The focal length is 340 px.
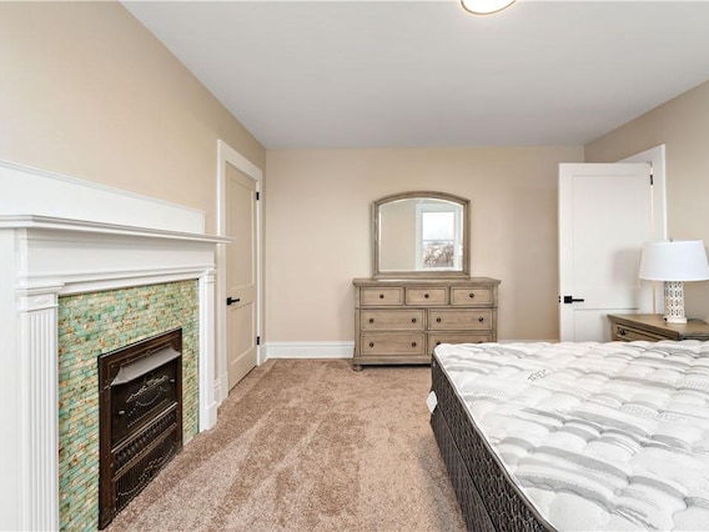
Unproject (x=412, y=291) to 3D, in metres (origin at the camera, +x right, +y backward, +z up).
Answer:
(0.62, -3.59, -0.27)

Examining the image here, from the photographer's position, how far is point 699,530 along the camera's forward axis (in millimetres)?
637

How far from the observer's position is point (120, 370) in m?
1.67

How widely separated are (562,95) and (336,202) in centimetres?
244

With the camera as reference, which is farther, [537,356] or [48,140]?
[537,356]

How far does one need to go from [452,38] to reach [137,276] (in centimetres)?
217

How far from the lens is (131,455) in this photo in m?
1.74

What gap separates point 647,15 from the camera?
1772 millimetres

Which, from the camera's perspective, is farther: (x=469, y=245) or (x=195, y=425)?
(x=469, y=245)

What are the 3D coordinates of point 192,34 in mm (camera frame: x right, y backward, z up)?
(-922, -1992, 1326)

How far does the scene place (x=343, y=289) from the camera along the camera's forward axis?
4.12 m

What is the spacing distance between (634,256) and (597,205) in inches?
22.8

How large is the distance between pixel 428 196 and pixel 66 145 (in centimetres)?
328

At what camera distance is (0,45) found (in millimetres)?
1219

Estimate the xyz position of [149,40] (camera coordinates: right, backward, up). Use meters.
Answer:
(-1.16, -1.98, 1.27)

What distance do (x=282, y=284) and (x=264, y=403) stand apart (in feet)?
5.35

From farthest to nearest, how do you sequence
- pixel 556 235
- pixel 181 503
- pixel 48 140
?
pixel 556 235 > pixel 181 503 > pixel 48 140

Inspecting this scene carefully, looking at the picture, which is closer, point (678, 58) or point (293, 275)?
point (678, 58)

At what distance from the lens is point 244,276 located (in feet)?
11.5

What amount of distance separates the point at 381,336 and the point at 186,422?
1.95 m

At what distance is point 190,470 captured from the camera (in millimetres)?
1955

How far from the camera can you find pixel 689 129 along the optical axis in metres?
2.58

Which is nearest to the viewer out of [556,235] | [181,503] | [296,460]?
[181,503]
